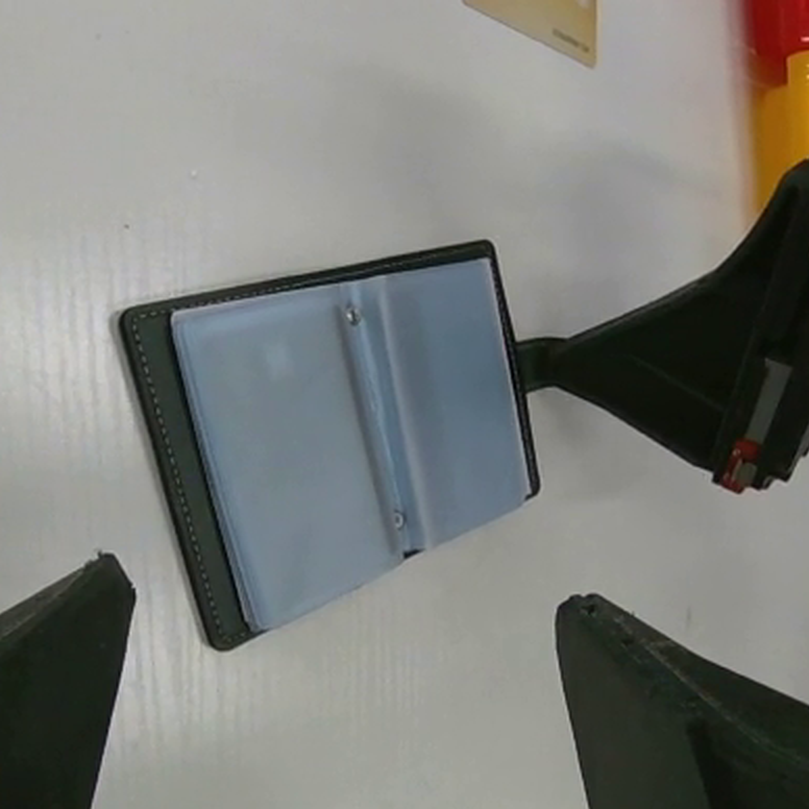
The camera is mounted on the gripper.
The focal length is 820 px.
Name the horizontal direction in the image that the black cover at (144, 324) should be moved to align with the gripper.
right
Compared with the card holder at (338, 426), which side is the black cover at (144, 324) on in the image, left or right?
left
